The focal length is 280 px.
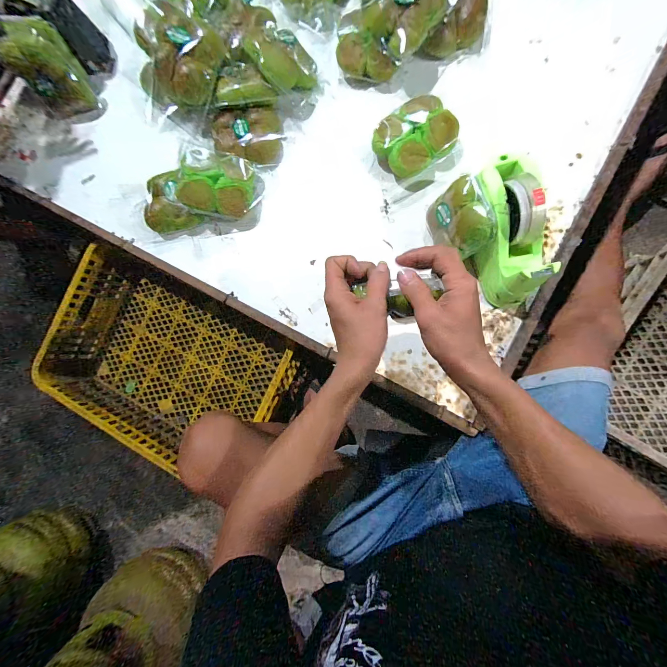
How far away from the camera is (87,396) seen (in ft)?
2.497

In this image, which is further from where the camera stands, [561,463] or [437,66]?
[437,66]

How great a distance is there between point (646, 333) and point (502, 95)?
60.8cm

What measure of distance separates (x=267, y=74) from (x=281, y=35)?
2.59 inches

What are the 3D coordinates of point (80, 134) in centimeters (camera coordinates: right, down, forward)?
(-52.3, -41.2, 58.7)

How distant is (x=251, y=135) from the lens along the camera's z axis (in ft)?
1.681

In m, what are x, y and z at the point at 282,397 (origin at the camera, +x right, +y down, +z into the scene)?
(-0.132, 0.166, 0.737)

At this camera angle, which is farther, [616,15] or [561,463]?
[616,15]

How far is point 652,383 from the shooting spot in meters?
0.642

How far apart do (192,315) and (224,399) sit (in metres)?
0.263

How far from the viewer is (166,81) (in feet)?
1.668

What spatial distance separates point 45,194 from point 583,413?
108.2cm

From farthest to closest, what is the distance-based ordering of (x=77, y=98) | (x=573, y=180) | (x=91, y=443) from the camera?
(x=91, y=443) > (x=77, y=98) > (x=573, y=180)

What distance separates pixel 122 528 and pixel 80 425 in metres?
0.306

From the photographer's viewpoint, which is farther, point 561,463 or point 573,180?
point 573,180

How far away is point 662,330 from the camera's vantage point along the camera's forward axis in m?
0.640

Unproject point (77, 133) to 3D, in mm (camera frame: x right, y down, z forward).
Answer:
(-527, -412, 584)

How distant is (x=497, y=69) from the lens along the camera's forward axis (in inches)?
19.58

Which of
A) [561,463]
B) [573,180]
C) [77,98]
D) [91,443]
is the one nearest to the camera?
[561,463]

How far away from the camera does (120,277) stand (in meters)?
0.829

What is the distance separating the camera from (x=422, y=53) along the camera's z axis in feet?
1.644

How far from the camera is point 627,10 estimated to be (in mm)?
477

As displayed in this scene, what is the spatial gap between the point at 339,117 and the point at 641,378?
2.827ft
